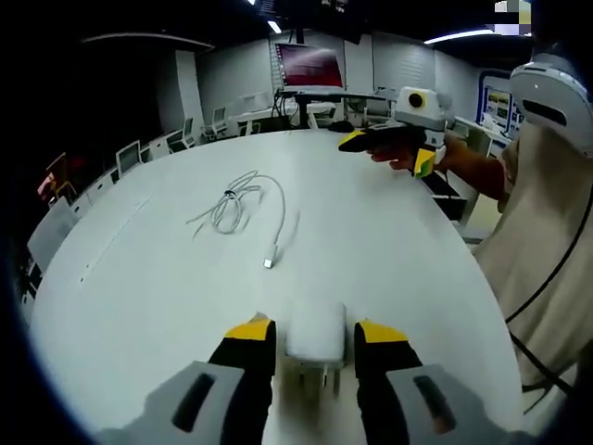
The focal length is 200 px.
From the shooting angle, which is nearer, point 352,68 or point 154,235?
point 154,235

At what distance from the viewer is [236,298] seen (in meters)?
0.16

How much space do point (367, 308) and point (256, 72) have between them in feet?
15.71

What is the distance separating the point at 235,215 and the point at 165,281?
0.13 meters

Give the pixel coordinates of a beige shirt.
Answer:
(547, 250)

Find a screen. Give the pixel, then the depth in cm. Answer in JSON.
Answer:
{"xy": [310, 67], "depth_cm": 63.1}

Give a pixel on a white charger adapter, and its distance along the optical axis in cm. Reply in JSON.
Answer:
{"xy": [315, 344], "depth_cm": 8.8}

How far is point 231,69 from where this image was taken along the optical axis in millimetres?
3021

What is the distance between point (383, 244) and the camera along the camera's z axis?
0.20 meters

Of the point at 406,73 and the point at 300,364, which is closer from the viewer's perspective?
the point at 300,364

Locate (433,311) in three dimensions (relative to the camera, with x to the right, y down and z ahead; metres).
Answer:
(0.103, 0.070, 0.131)

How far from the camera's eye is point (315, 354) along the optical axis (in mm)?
85

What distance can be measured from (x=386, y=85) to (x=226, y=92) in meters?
3.65

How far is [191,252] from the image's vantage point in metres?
0.20

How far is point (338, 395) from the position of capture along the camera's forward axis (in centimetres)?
9.3

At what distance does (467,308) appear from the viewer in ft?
0.41

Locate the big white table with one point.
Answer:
(139, 278)

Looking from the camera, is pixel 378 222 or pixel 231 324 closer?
pixel 231 324

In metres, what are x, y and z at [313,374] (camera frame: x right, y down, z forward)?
(0.002, 0.099, 0.107)

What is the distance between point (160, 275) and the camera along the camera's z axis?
0.18 meters

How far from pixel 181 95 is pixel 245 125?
1.99 m

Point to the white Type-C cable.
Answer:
(231,206)
